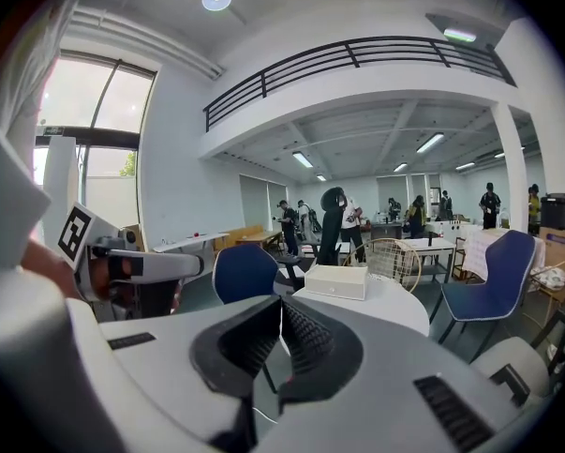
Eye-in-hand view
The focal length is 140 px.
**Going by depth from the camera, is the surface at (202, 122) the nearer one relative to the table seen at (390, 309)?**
Nope.

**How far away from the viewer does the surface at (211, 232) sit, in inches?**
115.3 inches.

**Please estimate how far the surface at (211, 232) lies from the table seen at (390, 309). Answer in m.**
3.217 meters.

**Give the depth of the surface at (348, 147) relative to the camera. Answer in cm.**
326.9 centimeters.

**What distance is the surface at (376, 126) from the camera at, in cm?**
220.2 centimeters.

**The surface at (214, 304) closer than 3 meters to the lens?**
Yep.

